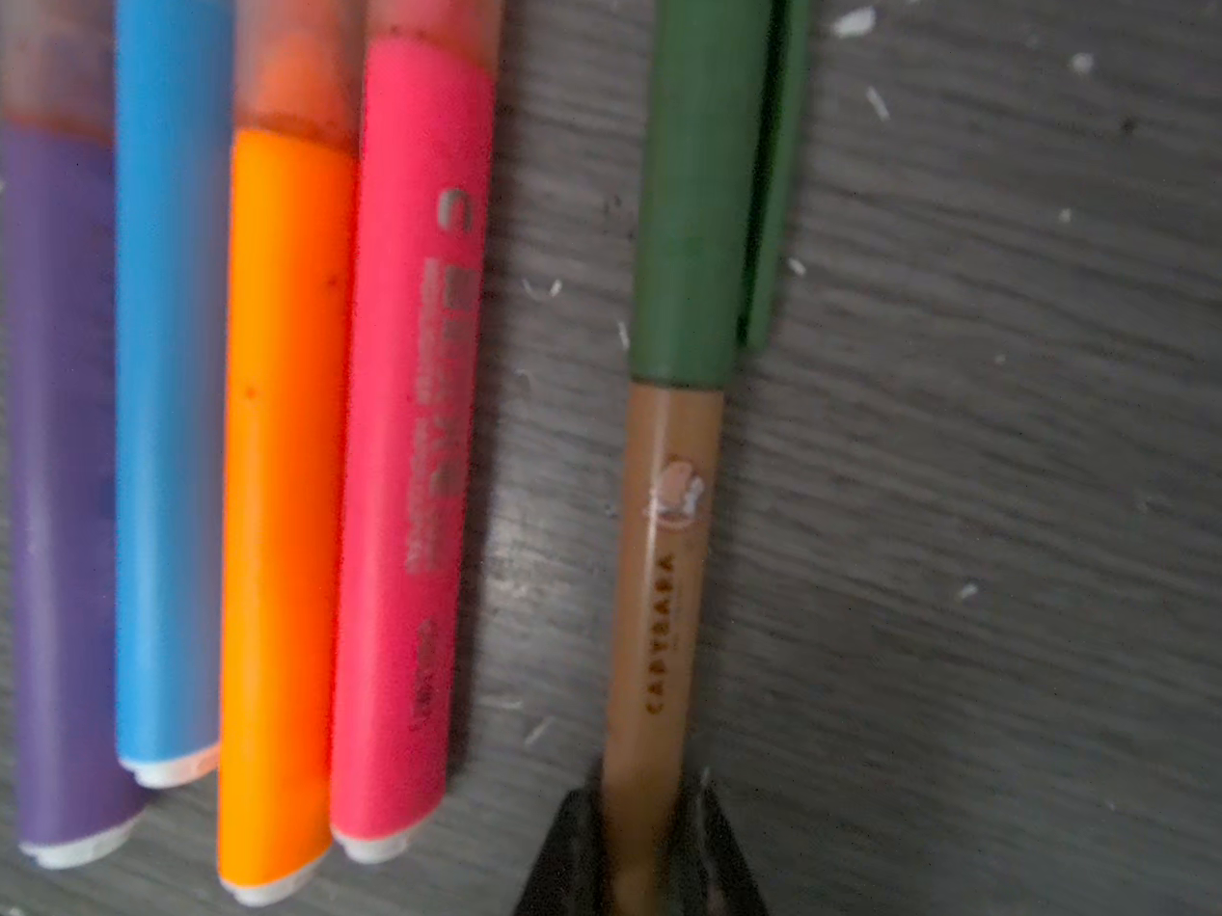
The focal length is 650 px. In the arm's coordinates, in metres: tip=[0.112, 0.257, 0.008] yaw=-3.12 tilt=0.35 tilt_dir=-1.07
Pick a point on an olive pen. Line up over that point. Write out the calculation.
Olive pen: pixel (726, 94)
Going straight down, the gripper lands at: (660, 819)
Gap right in the picture ≈ 0.008 m
Gap up in the picture ≈ 0.089 m
Picture right, in the arm's axes = (cos(yaw), sin(yaw)) = (cos(-3.12), sin(-3.12)) = (-1.000, -0.022)
Picture up, in the arm's axes = (-sin(yaw), cos(yaw)) = (0.022, -1.000)
Move = gap right · picture right + gap up · picture up = 0.008 · (-1.000, -0.022) + 0.089 · (0.022, -1.000) = (-0.006, -0.089) m
Goal = tip + move = (0.112, 0.257) + (-0.006, -0.089) = (0.106, 0.168) m
Distance to move = √((-0.006)² + (-0.089)²) = 0.089 m
Lined up to begin with (within 0.02 m)? 0.089 ≥ 0.02, so no
